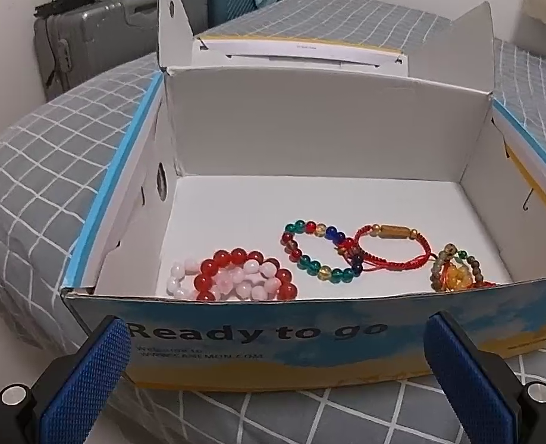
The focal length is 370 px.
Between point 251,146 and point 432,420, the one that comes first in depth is point 432,420.
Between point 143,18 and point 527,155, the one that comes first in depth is point 527,155.
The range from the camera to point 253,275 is 274 millimeters.
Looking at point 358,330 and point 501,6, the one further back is point 501,6.
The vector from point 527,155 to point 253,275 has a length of 264 millimeters.
